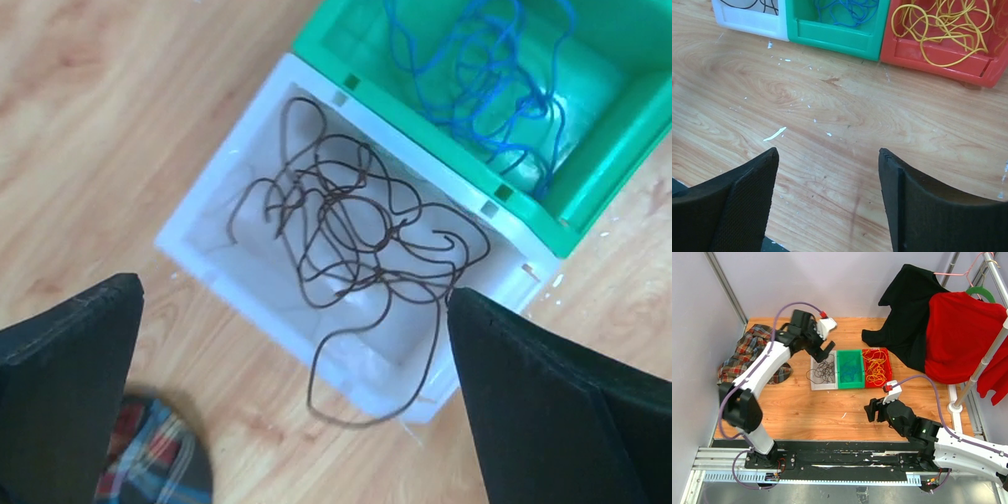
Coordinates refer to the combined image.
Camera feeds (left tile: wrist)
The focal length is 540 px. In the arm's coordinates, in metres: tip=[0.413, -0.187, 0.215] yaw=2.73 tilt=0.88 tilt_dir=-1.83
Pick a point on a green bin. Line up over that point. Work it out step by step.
Green bin: pixel (628, 139)
Going straight down, the gripper lands at: (351, 255)
Offset right in the picture ≈ 0.144 m
Offset up in the picture ≈ 0.065 m
Picture right, in the arm's axes = (cos(yaw), sin(yaw)) = (cos(2.73), sin(2.73)) = (-0.916, 0.400)
Picture up, in the arm's axes = (-sin(yaw), cos(yaw)) = (-0.400, -0.916)
Move = offset right × picture right + offset up × picture up = 0.144 × (-0.916, 0.400) + 0.065 × (-0.400, -0.916) = (-0.158, -0.002) m
Goal = tip + move = (0.413, -0.187) + (-0.158, -0.002) = (0.255, -0.189) m
Length of the move = √((-0.158)² + (-0.002)²) = 0.158 m
Lined up already (within 0.02 m)? 0.158 ≥ 0.02, so no
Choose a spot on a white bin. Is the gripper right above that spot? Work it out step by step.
White bin: pixel (194, 238)
Going straight down, the gripper lands at: (351, 255)
Offset right in the picture ≈ -0.078 m
Offset up in the picture ≈ 0.009 m
Picture right, in the arm's axes = (cos(yaw), sin(yaw)) = (cos(2.73), sin(2.73)) = (-0.916, 0.400)
Picture up, in the arm's axes = (-sin(yaw), cos(yaw)) = (-0.400, -0.916)
Move = offset right × picture right + offset up × picture up = -0.078 × (-0.916, 0.400) + 0.009 × (-0.400, -0.916) = (0.068, -0.039) m
Goal = tip + move = (0.413, -0.187) + (0.068, -0.039) = (0.481, -0.226) m
Length of the move = √(0.068² + (-0.039)²) = 0.078 m
Lined up (within 0.02 m)? 0.078 ≥ 0.02, so no
